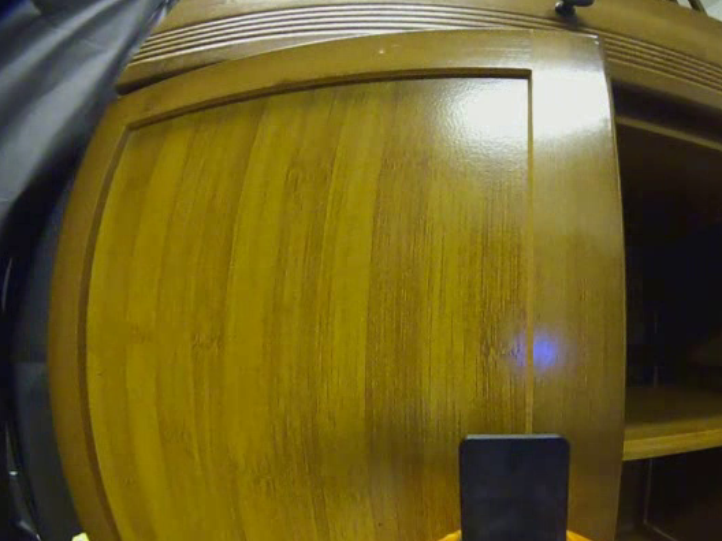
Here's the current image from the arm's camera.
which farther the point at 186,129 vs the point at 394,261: the point at 186,129
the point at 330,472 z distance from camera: 15.4 centimetres
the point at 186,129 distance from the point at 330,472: 19.7 centimetres
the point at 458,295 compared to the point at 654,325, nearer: the point at 458,295
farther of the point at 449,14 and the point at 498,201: the point at 449,14
